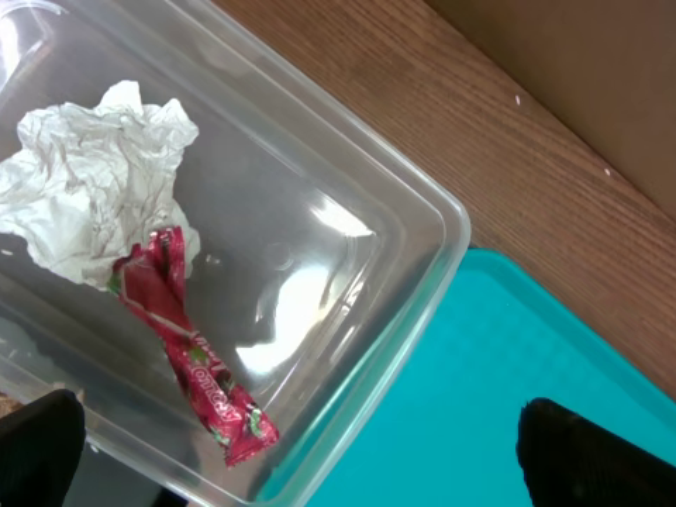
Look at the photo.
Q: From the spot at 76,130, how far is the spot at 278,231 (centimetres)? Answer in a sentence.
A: The 3D distance between the spot at 76,130 and the spot at 278,231 comes to 13.5 cm.
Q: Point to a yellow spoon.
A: This photo doesn't show any yellow spoon.
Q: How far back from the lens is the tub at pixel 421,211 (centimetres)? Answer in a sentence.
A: The camera's distance to the tub at pixel 421,211 comes out to 24.8 cm.
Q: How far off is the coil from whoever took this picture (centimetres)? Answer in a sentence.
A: I can't answer that: there isn't a coil in the photo.
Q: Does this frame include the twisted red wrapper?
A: Yes
